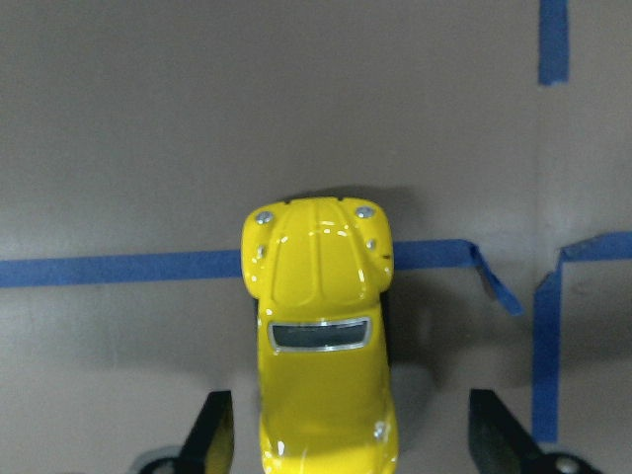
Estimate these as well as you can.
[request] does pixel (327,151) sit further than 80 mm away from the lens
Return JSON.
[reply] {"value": true}
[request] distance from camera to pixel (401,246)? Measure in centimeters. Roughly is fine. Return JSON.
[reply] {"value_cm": 17}
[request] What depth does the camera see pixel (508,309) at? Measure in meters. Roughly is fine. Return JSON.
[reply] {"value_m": 0.16}
